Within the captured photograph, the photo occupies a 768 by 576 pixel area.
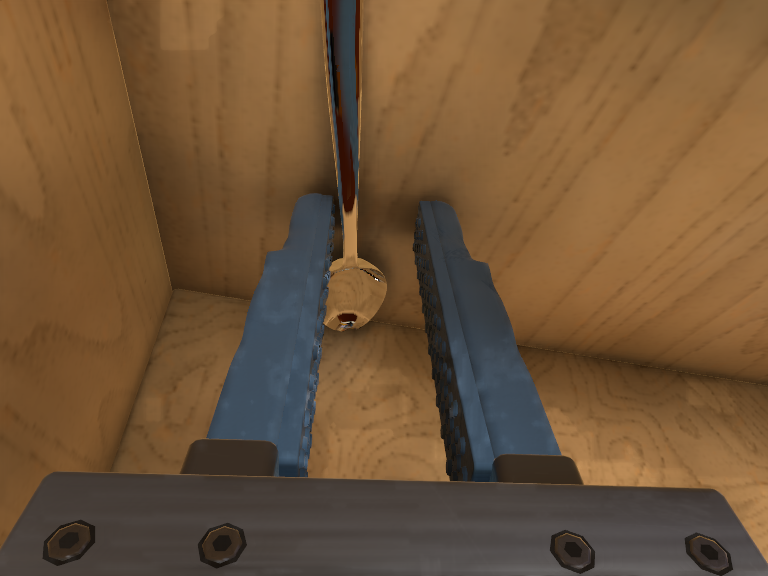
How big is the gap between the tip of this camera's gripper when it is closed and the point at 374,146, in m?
0.027

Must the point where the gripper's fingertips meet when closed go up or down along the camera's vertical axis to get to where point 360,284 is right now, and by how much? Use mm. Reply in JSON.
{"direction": "down", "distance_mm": 19}

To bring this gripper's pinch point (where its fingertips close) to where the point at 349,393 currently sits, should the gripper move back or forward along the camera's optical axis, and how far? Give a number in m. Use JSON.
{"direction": "forward", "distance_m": 0.038}

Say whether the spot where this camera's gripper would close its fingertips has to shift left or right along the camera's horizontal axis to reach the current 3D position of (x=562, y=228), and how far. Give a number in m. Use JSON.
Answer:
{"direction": "right", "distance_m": 0.060}

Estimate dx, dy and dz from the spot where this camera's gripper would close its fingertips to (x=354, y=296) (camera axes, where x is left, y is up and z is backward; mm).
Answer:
(9, -24, -40)

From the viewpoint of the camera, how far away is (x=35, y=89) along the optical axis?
0.096 meters

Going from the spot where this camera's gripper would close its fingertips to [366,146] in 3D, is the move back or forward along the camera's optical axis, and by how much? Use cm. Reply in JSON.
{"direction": "back", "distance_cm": 1.9}

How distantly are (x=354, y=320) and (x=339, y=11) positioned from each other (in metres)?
0.123

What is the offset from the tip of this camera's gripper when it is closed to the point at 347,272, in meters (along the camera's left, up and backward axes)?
(0.010, -0.015, -0.027)

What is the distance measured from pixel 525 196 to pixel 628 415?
121mm

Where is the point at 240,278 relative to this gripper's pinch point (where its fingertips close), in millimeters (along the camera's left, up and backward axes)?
(53, -17, -39)

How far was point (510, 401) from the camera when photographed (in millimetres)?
90

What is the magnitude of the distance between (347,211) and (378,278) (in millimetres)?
45

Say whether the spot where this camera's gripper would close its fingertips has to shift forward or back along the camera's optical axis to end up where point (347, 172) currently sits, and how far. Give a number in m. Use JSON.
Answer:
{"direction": "back", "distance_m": 0.023}

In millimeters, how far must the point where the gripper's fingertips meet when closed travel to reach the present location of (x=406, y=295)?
49

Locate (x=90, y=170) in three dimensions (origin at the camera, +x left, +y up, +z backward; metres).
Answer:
(0.068, 0.027, -0.123)

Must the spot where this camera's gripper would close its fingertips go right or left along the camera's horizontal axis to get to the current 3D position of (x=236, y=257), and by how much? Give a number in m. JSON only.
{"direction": "left", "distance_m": 0.051}

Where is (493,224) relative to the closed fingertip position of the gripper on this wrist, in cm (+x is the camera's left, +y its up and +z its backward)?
(-3.8, 0.0, -0.4)

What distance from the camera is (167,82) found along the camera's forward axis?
135mm

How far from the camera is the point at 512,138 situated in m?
0.142
